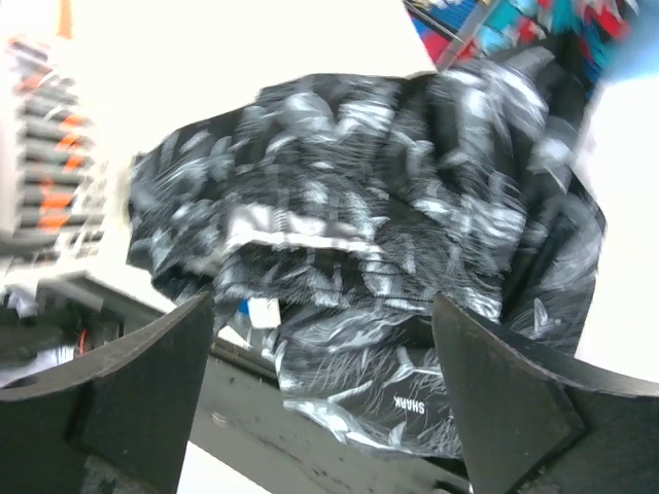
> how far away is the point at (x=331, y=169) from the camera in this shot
I'd estimate 32.6 centimeters.
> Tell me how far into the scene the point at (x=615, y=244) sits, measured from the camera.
The camera is 26.4 centimeters from the point at (x=615, y=244).
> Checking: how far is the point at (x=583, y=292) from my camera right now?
Its depth is about 25.0 centimeters.
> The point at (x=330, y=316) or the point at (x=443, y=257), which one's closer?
The point at (x=443, y=257).
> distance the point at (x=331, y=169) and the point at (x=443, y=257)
~11.6 centimeters
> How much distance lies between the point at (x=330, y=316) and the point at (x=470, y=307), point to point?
Just about 11.9 centimeters.
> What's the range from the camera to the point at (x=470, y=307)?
That's 24.9 centimeters.
